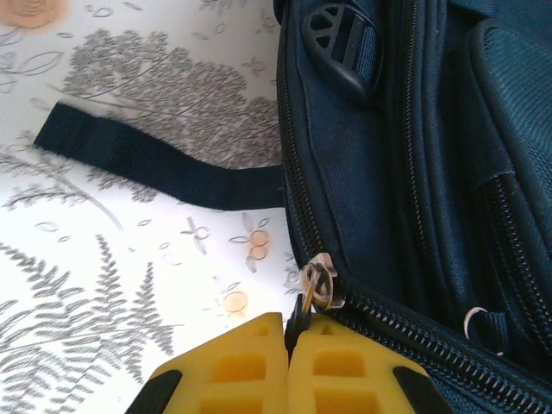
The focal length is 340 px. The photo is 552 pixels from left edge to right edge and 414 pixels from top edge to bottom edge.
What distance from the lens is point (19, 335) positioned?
155 millimetres

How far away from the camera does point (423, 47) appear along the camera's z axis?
0.128 metres

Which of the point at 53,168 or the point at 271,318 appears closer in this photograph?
the point at 271,318

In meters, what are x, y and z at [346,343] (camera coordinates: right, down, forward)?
(0.015, 0.030, 0.073)

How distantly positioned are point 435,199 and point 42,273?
0.574ft

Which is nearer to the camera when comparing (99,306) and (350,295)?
(350,295)

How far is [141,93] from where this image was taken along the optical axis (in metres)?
0.175

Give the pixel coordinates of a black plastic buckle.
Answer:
(343,39)

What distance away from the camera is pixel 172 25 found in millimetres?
182

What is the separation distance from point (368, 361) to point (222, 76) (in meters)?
0.167

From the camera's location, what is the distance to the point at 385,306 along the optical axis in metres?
0.085

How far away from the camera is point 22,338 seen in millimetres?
155

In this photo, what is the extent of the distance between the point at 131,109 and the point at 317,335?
152 millimetres

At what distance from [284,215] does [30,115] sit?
0.136 metres

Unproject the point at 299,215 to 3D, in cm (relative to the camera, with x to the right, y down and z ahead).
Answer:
(0.6, 0.2, 10.1)

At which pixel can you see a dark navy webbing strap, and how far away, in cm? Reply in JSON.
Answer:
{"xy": [155, 168], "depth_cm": 17.4}

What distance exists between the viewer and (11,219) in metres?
0.156

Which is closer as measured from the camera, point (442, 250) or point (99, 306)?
point (442, 250)

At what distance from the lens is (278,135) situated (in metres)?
0.194
